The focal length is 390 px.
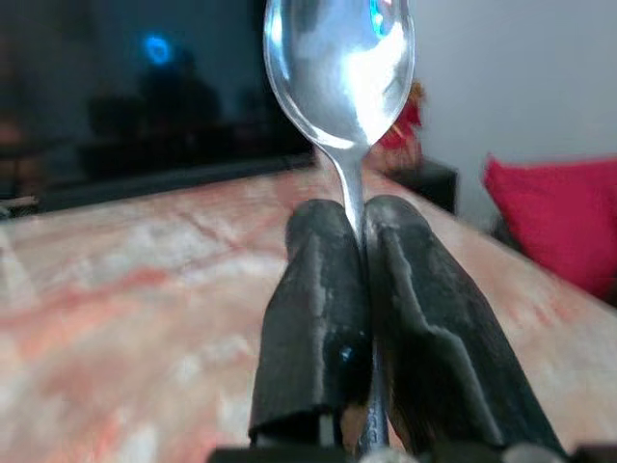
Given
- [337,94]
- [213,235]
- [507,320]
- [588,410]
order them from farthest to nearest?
[213,235], [507,320], [588,410], [337,94]

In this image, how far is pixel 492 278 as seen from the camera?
0.402 m

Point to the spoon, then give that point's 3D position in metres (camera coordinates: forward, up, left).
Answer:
(339, 68), at (0.107, 0.044, -0.009)

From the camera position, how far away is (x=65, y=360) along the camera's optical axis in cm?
34.7

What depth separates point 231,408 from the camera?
278 mm

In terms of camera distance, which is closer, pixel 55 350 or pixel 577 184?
pixel 55 350

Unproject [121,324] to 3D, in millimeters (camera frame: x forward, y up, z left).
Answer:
(387, -98, 185)

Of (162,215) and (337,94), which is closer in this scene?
(337,94)

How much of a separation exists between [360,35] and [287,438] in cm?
9.9

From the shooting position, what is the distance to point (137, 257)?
0.528 metres

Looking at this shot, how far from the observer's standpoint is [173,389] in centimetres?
30.1

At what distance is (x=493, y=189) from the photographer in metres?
0.888

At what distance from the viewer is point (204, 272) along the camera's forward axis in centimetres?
46.9

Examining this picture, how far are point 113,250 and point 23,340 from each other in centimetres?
19.2

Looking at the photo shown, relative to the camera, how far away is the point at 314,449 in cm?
6.1

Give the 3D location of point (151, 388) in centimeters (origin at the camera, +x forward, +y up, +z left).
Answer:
(30.4, -12.7, 12.2)

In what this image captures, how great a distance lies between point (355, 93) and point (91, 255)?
554 mm

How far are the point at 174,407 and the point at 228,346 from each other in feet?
0.225
